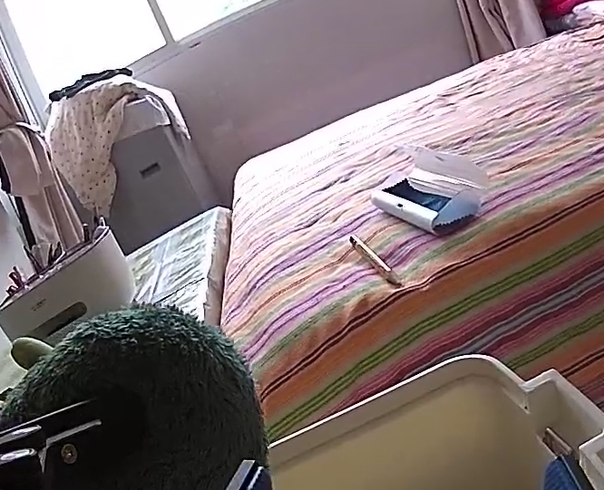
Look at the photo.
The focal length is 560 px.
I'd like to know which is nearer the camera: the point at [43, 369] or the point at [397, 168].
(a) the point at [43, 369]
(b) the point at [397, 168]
a

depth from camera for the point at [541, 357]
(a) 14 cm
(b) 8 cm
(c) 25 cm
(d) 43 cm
d

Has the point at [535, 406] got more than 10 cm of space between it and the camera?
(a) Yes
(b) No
a

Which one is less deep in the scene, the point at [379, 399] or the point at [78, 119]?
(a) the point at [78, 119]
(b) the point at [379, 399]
b

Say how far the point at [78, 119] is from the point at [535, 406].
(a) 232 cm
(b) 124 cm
a

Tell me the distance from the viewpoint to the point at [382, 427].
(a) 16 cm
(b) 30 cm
b

